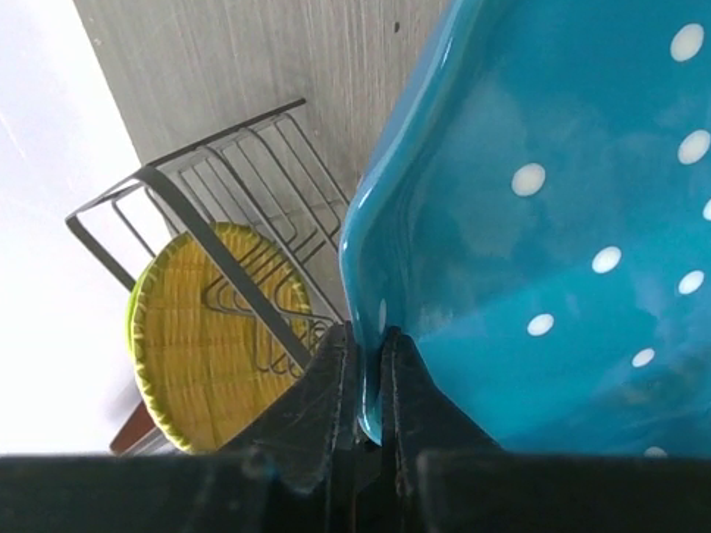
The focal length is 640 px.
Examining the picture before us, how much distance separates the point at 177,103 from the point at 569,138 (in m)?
0.428

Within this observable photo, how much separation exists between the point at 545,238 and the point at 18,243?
0.605m

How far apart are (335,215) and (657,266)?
305 mm

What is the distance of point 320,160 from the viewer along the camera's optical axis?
41.7 cm

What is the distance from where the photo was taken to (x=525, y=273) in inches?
5.98

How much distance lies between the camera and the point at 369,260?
0.126 m

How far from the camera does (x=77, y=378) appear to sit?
79.4 centimetres

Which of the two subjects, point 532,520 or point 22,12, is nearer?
point 532,520

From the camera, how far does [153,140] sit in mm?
587

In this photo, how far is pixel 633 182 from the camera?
14.6 cm

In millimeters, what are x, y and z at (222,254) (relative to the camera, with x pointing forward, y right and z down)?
(318, -65, -6)

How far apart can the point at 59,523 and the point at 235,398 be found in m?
0.503

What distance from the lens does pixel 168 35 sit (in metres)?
0.448

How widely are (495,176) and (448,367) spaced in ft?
0.163

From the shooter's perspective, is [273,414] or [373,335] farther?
[373,335]

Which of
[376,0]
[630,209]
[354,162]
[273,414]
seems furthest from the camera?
[354,162]

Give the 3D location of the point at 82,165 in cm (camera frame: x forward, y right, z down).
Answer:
(63.2, -26.6, -9.9)

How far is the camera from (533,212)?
0.144 meters

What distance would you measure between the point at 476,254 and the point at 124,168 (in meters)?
0.600

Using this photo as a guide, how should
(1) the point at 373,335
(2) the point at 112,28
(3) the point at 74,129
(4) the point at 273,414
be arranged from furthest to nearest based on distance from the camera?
(3) the point at 74,129 → (2) the point at 112,28 → (1) the point at 373,335 → (4) the point at 273,414

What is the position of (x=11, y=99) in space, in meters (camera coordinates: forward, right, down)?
(0.546, -0.290, -0.141)

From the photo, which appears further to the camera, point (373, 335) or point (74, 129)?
point (74, 129)

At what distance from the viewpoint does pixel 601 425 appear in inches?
7.41
